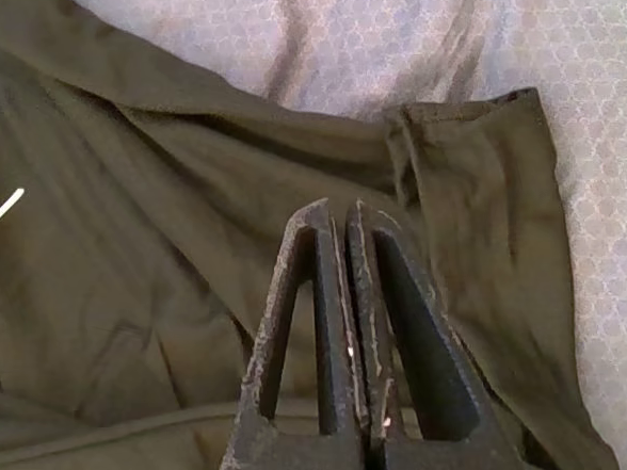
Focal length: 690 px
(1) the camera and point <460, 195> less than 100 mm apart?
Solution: No.
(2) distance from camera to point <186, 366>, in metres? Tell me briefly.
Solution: From where the picture was taken, point <186, 366> is about 0.296 m away.
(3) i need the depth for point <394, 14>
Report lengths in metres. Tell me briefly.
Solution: Relative to the camera, point <394, 14> sits at a depth of 0.297 m.
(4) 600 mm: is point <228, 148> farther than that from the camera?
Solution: No.
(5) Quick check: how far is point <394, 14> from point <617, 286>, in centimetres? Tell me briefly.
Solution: The straight-line distance between point <394, 14> and point <617, 286> is 14.4 cm.
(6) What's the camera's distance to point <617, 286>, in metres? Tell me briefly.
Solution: In camera coordinates, point <617, 286> has a depth of 0.268 m.
